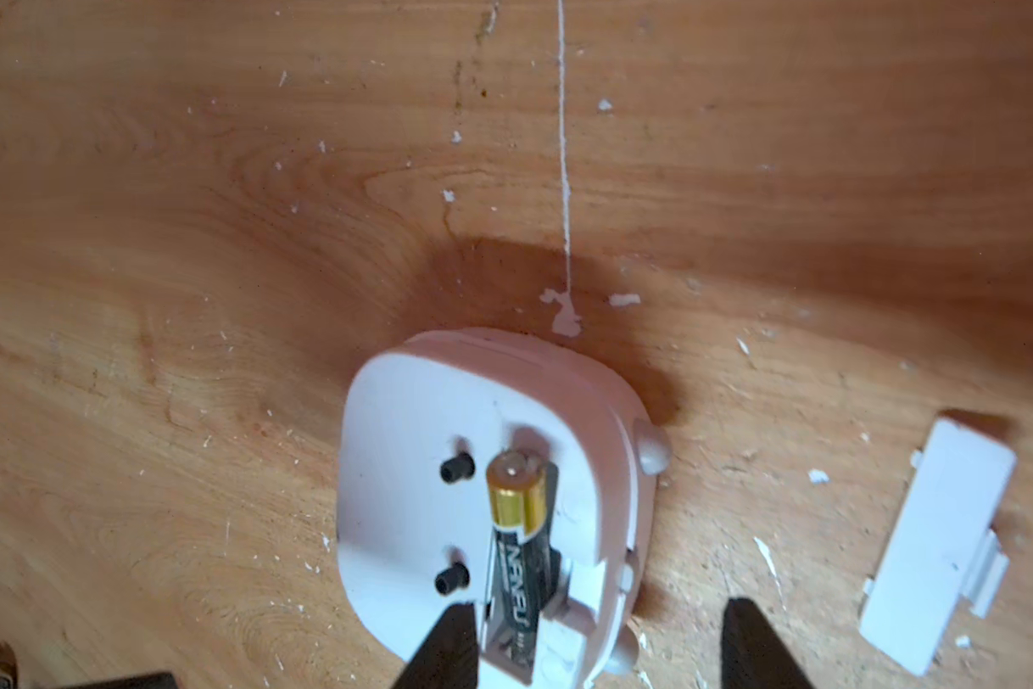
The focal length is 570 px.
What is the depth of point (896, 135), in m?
0.136
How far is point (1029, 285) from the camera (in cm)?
12.8
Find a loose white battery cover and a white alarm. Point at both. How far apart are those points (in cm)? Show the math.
Loose white battery cover: at (939, 543), depth ≈ 13.6 cm
White alarm: at (413, 518), depth ≈ 16.5 cm
Difference across the image ≈ 13.5 cm
Depth difference = 16.5 - 13.6 = 2.9 cm
Distance = √(difference across the image² + depth difference²) = √(13.5² + 2.9²) = 13.8 cm
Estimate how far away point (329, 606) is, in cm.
24.8
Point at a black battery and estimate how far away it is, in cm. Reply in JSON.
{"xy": [519, 551], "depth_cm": 14.0}
